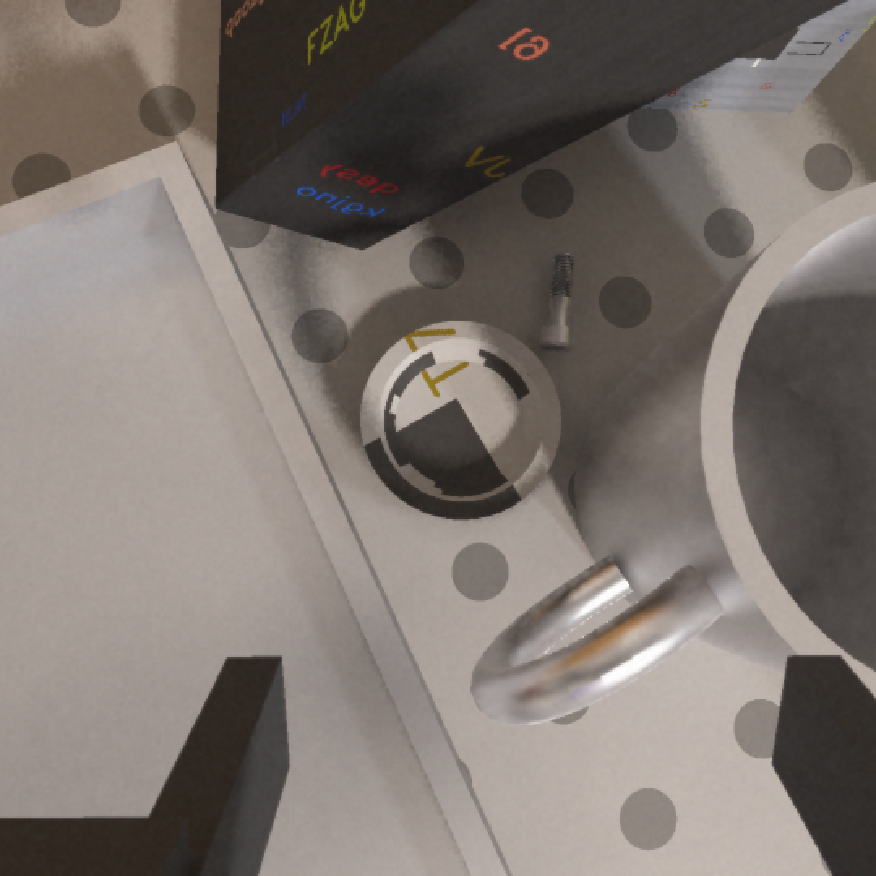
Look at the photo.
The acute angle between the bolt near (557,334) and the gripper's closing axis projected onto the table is 84 deg.
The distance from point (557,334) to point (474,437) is 4 centimetres.
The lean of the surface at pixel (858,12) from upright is 0 deg.
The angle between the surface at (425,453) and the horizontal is 0 deg.
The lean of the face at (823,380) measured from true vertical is 3 deg.
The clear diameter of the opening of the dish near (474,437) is 4 centimetres.
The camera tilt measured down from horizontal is 81 deg.
